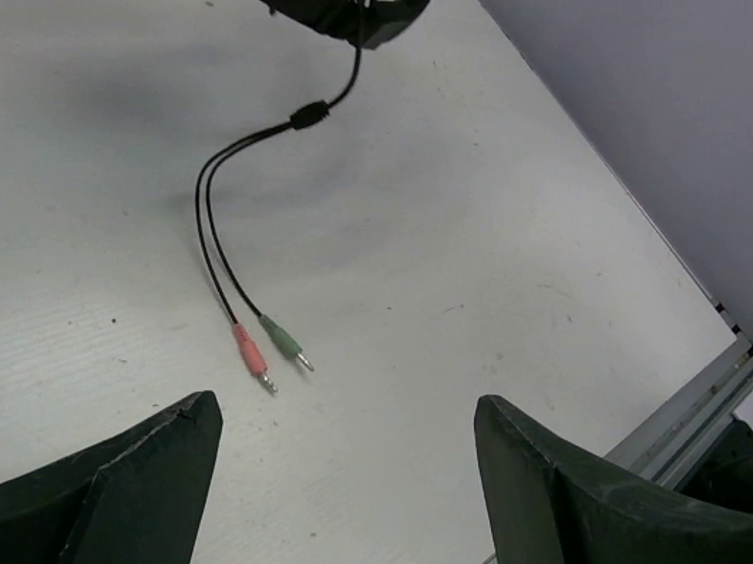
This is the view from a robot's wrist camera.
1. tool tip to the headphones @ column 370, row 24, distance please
24.0 cm
